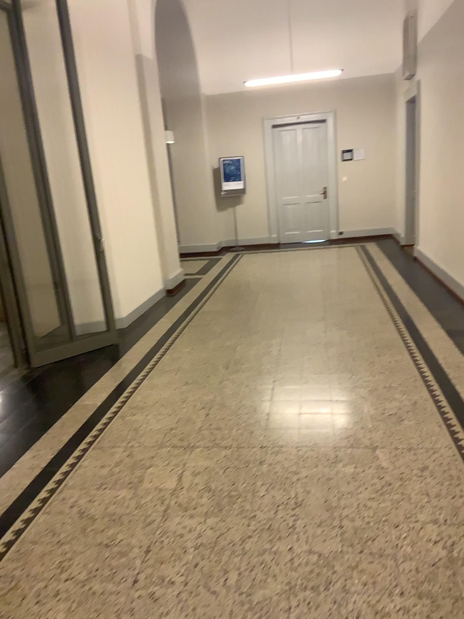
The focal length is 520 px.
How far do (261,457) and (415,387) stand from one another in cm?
130

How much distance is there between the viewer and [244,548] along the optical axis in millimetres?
2133

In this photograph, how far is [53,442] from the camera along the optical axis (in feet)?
10.4

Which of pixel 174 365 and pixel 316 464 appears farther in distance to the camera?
pixel 174 365

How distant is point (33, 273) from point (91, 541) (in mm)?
2838

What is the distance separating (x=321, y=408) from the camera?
3307 millimetres

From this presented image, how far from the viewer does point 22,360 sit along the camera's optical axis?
450 cm

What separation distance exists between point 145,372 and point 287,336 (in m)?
1.38

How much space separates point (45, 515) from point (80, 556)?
0.40 m

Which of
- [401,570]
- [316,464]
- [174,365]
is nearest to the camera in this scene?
[401,570]

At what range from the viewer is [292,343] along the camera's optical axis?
180 inches

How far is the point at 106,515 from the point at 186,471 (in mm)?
472

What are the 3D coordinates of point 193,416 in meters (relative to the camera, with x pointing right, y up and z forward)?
(-0.25, -0.74, 3.36)

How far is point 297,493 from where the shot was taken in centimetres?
246

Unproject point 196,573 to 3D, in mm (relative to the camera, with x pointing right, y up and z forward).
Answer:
(-138, -1061, 2023)

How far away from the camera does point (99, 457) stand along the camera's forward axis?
2961 millimetres

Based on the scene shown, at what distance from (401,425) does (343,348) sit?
1405 mm

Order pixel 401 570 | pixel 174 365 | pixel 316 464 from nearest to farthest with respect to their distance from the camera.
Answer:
pixel 401 570 → pixel 316 464 → pixel 174 365

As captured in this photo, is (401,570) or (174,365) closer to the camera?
(401,570)

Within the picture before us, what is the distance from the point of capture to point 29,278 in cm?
448

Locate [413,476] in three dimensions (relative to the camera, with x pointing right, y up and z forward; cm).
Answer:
(89, -84, 251)

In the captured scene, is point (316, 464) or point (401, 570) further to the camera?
point (316, 464)

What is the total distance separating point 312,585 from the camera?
1912mm
